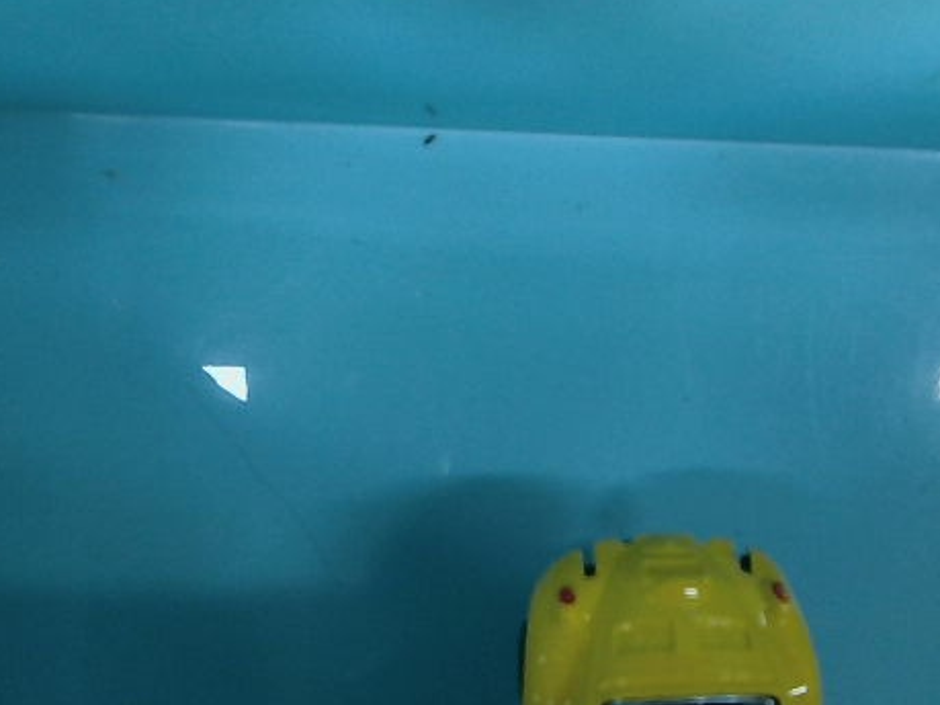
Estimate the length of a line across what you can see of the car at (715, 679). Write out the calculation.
Physical size ~ 4.2 cm
Endpoints: (521, 679), (820, 679)
Apparent size = 820 - 521 = 299 px
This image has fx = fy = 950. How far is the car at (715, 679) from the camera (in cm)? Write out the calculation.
Distance = focal length * physical size / apparent size = 950 * 4.2 / 299 = 13.3 cm
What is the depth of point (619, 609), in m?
0.133
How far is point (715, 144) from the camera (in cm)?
18.3
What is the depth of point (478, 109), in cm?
16.4
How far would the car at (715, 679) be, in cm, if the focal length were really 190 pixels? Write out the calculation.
Distance = focal length * physical size / apparent size = 190 * 4.2 / 299 = 2.7 cm
